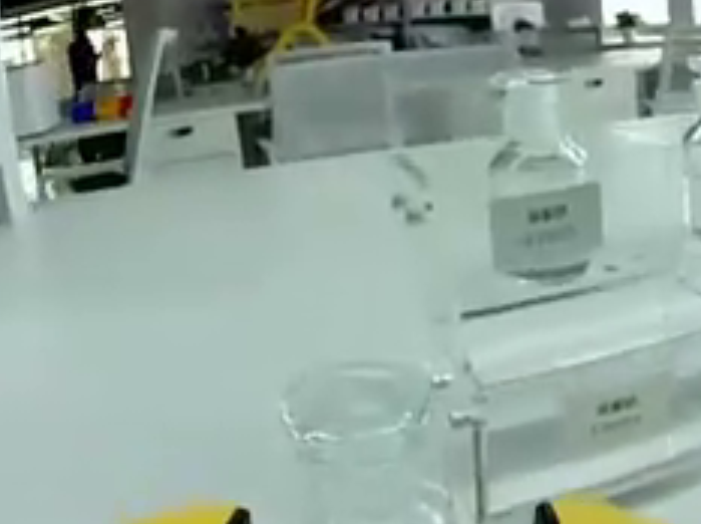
1. Can u tell how long the bottle at pixel (543, 194) is
1. 9 centimetres 2. 20 centimetres 3. 13 centimetres
1
2. Compared to 5.6 centimetres, is the bottle at pixel (543, 194) wider?
1. No 2. Yes
1
